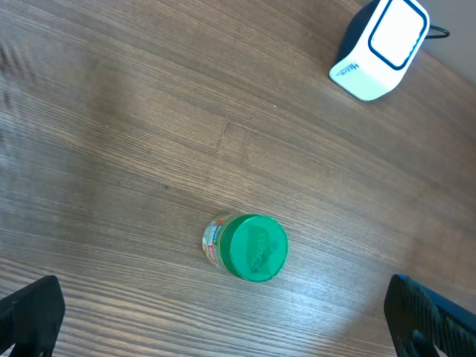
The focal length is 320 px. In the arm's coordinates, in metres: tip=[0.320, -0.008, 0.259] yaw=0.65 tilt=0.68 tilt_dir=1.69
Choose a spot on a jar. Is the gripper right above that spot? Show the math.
Jar: pixel (246, 242)
Going straight down, the gripper lands at: (128, 237)
Error right in the picture ≈ 0.101 m
Error up in the picture ≈ 0.000 m
Picture right, in the arm's axes = (cos(yaw), sin(yaw)) = (cos(0.65), sin(0.65)) = (0.796, 0.605)
Picture up, in the arm's axes = (-sin(yaw), cos(yaw)) = (-0.605, 0.796)
Move = error right × picture right + error up × picture up = 0.101 × (0.796, 0.605) + 0.000 × (-0.605, 0.796) = (0.080, 0.061) m
Target = tip + move = (0.320, -0.008) + (0.080, 0.061) = (0.400, 0.053) m
Distance to move = √(0.080² + 0.061²) = 0.101 m
Lined up (within 0.02 m)? 0.101 ≥ 0.02, so no
